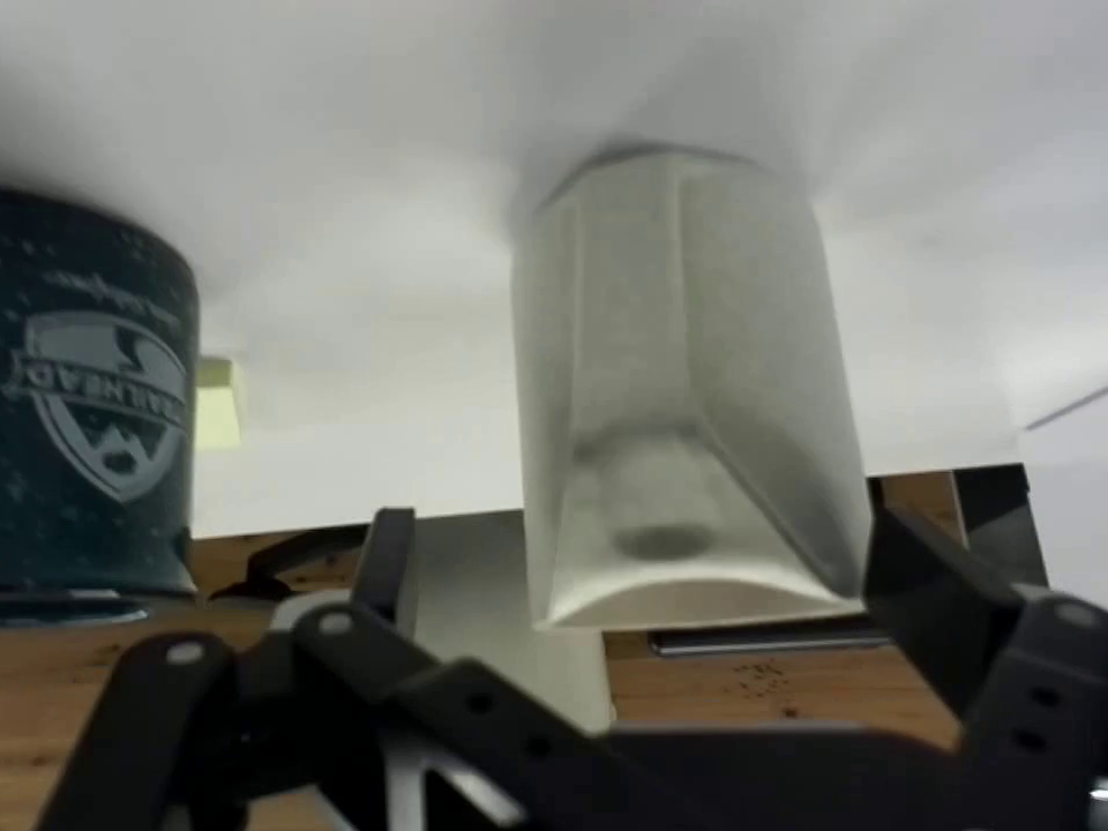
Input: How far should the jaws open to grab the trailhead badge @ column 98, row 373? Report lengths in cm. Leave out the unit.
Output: 4.5
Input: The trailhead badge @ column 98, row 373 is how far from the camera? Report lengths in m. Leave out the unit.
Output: 0.190
